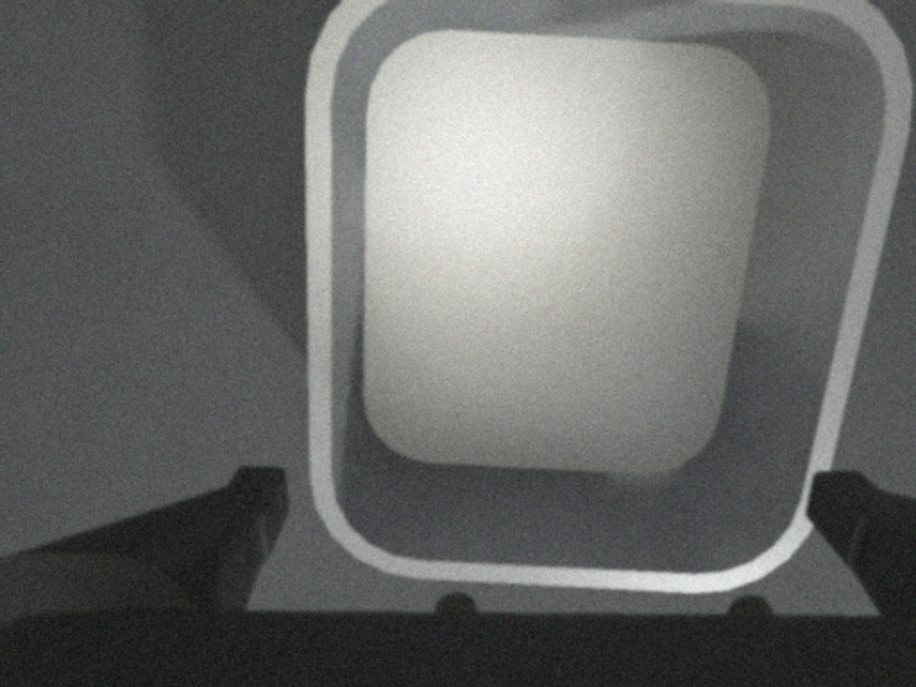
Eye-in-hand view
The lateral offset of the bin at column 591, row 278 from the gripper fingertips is 2.2 centimeters to the right.
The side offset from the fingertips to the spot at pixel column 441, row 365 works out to 2.3 centimeters to the left.
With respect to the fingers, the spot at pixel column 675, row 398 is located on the right.
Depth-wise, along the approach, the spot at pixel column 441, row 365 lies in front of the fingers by 8.0 centimeters.
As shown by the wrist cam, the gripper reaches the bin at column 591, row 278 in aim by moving up.
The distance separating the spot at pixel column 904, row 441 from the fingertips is 15.1 centimeters.
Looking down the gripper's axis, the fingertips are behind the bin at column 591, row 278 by 8.1 centimeters.
